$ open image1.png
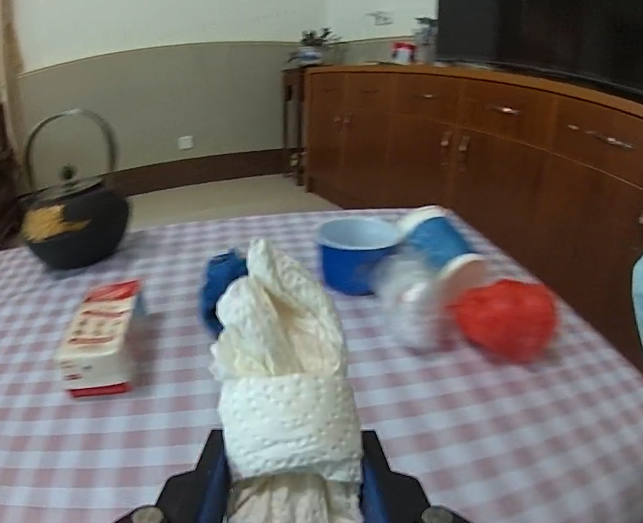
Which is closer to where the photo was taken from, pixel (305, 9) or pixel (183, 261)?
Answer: pixel (183, 261)
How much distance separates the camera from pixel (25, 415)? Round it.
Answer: about 0.2 meters
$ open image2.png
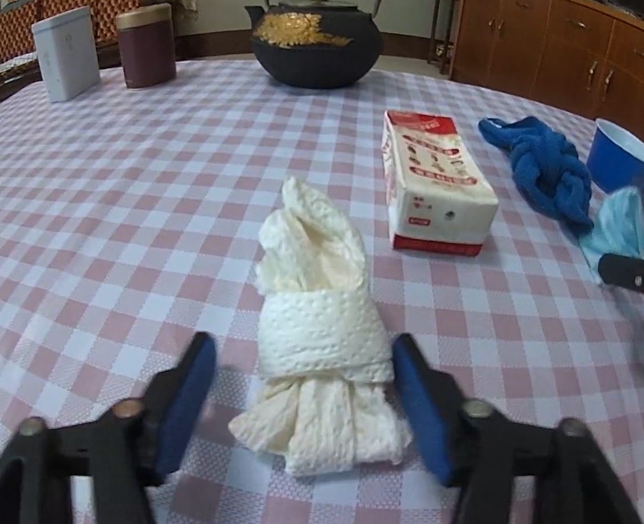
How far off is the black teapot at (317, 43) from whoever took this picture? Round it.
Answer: about 0.3 meters
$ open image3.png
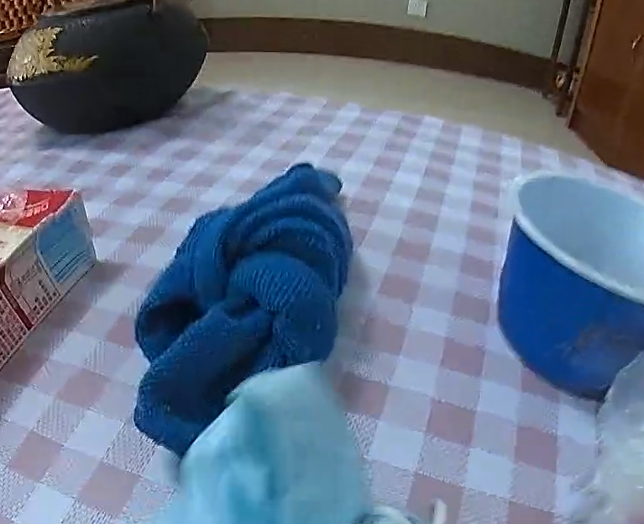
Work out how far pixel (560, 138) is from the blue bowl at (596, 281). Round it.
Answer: about 2.0 meters
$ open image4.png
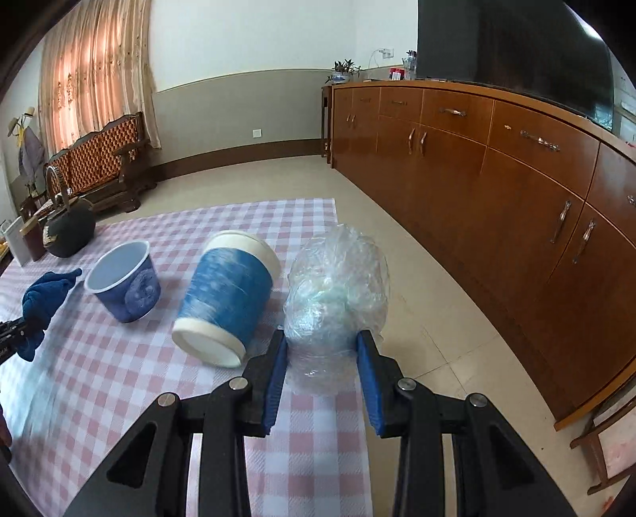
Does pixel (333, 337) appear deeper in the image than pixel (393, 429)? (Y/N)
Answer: Y
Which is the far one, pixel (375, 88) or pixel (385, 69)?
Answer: pixel (385, 69)
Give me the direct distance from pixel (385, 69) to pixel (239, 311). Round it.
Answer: about 2.2 meters
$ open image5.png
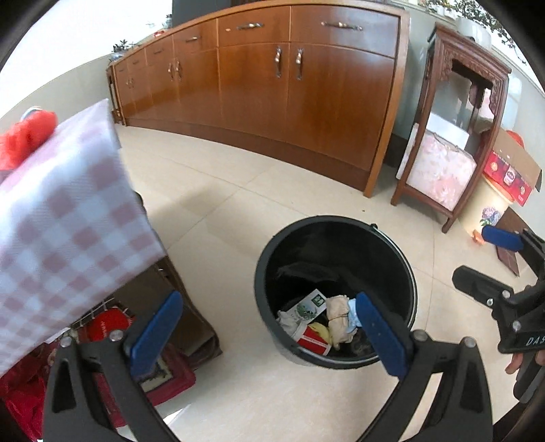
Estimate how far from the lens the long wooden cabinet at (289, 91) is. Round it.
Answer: about 0.7 meters
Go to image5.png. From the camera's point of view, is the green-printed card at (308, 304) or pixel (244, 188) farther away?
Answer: pixel (244, 188)
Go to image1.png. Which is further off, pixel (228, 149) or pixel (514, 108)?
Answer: pixel (228, 149)
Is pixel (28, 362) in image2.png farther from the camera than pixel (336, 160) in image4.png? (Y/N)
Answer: N
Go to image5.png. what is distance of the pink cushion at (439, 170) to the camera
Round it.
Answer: about 0.6 meters
